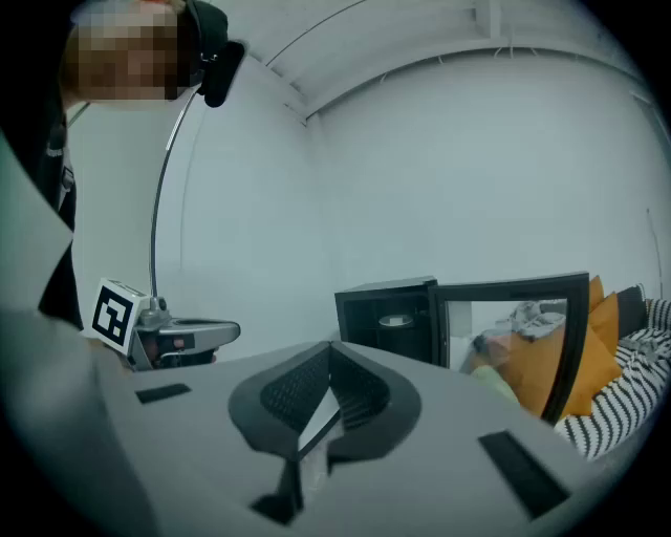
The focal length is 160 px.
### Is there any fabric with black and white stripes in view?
Yes, there is black and white striped fabric on the right side.

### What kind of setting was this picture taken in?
It was taken indoors, in a room with plain white walls.

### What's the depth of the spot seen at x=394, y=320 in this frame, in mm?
644

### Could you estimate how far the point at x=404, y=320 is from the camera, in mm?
631

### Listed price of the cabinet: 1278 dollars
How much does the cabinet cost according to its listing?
The cabinet is listed at 1278 dollars.

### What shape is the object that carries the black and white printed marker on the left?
It is shaped like a cube.

